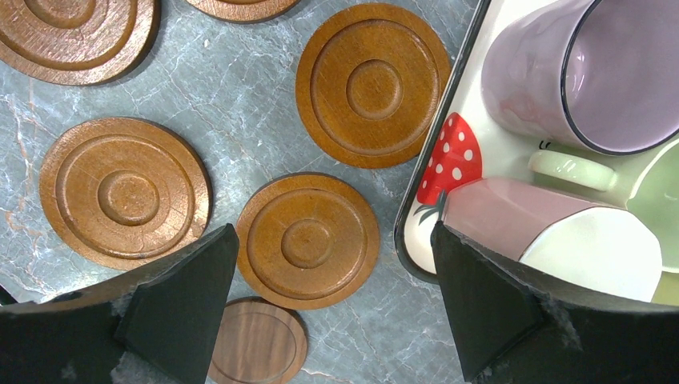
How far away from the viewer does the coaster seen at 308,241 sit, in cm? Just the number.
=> 26.5
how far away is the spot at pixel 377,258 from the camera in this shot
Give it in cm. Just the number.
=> 28.2
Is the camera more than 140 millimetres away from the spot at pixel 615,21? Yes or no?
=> yes
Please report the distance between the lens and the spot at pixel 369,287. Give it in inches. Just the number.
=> 11.3
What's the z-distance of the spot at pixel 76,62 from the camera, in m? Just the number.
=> 0.212
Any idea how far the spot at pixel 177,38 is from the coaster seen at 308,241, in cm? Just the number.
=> 16.5
